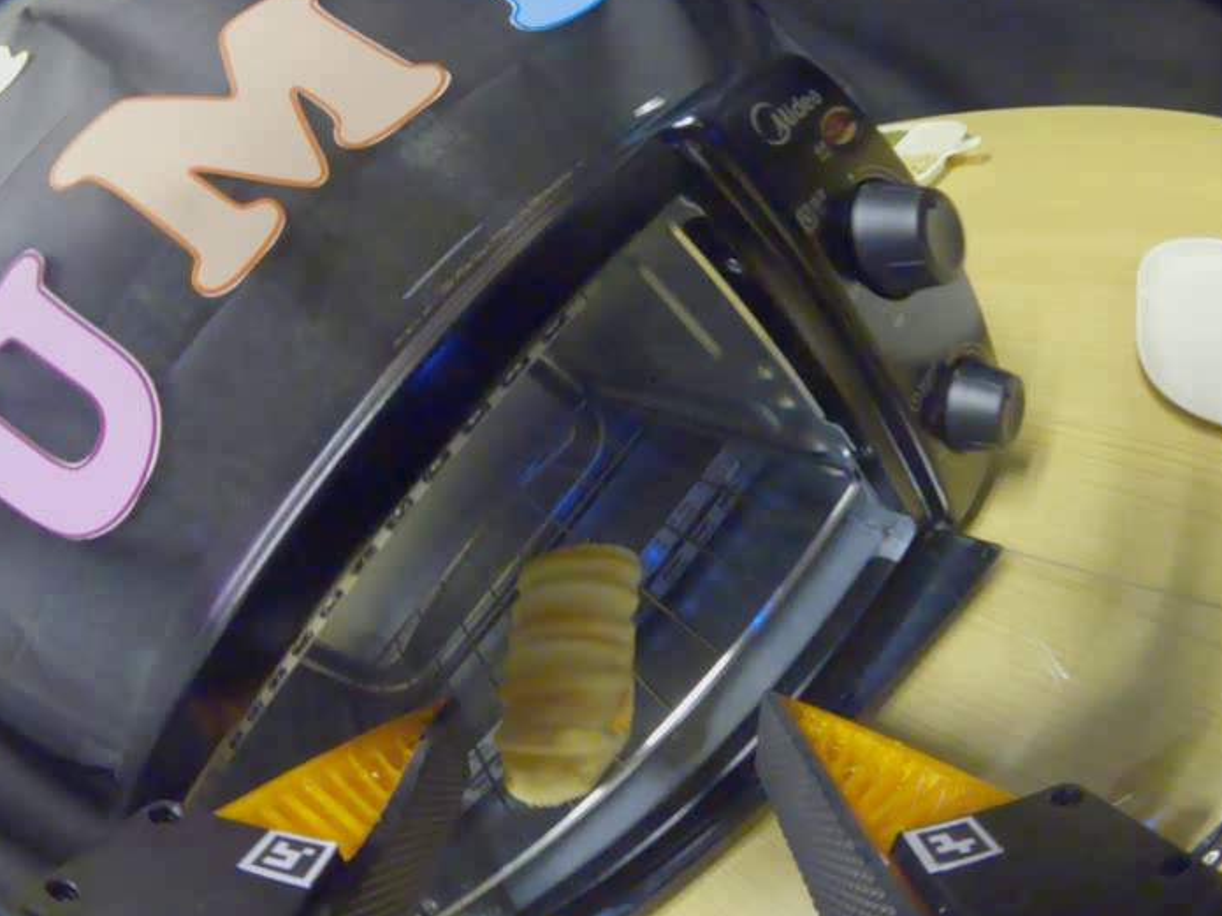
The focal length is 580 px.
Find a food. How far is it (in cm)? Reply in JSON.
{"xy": [567, 672], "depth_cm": 15.4}
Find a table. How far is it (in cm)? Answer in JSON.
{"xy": [1112, 503], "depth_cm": 16.4}
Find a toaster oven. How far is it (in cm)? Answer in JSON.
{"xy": [742, 363], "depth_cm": 17.1}
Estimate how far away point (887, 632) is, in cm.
17.8
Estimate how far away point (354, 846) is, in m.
0.071
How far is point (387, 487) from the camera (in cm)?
10.1
